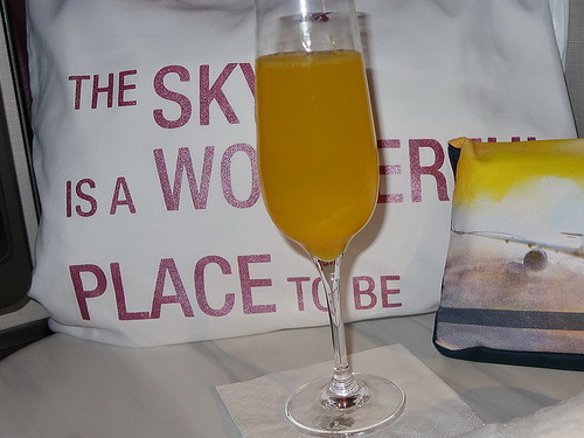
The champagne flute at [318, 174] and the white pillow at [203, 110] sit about 5.9 inches from each other.
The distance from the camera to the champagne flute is 22.9 inches.
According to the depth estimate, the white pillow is 27.5 inches from the camera.
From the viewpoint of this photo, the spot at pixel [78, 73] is 28.2 inches away.
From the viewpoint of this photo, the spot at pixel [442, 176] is 28.4 inches away.
